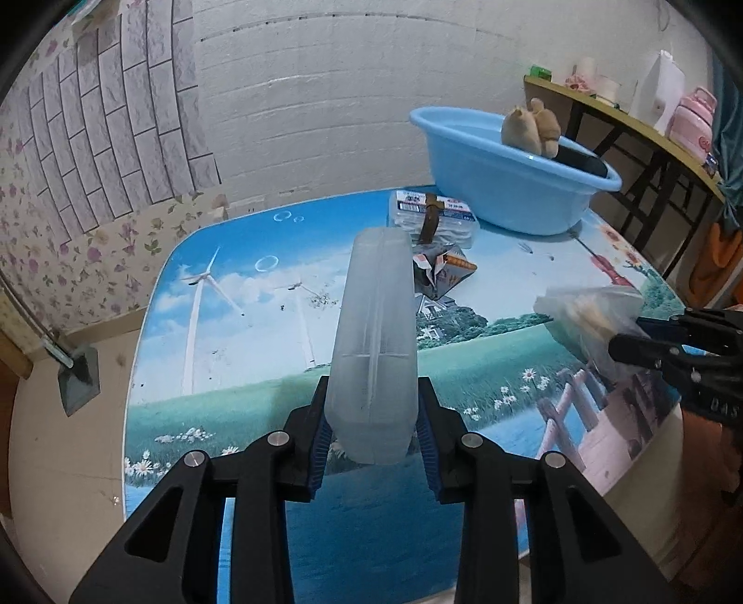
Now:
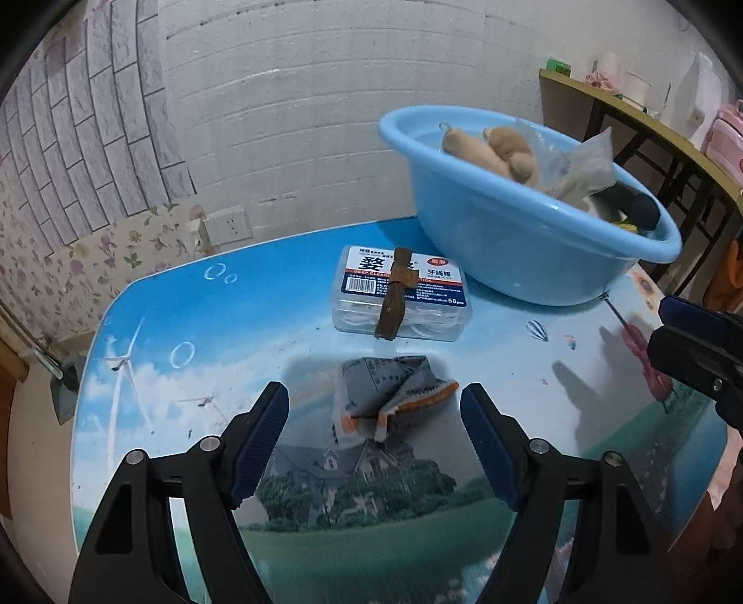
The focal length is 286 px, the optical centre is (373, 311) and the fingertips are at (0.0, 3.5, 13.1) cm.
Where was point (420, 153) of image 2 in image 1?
[445, 129]
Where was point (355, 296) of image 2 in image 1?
[406, 213]
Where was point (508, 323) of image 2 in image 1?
[503, 242]
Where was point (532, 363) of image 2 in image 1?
[523, 264]
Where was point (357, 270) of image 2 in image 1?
[404, 201]
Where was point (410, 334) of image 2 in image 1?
[439, 241]
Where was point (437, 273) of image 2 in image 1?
[454, 206]
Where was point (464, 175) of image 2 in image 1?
[480, 144]
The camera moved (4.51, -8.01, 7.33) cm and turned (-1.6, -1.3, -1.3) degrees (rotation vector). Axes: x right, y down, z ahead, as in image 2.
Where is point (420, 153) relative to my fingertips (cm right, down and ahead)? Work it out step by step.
Same point in image 1: (445, 129)
Lens distortion: too large to triangulate
Estimated depth ≈ 12.6 cm
Right of the camera ≈ 2.4 cm
Down from the camera ≈ -7.9 cm
From the fingertips = (right, down, depth) − fingertips = (2.4, -7.9, 12.6) − (0.0, 3.5, 13.1) = (2.4, -11.4, -0.5) cm
Between the fingers? no
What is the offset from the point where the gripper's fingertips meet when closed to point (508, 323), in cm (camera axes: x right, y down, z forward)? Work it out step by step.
Same point in image 1: (503, 242)
Lens distortion: too large to triangulate
Estimated depth ≈ 17.8 cm
Right of the camera ≈ 9.1 cm
Down from the camera ≈ 0.8 cm
From the fingertips = (right, down, depth) − fingertips = (9.1, 0.8, 17.8) − (0.0, 3.5, 13.1) = (9.1, -2.7, 4.7) cm
Between the fingers? no
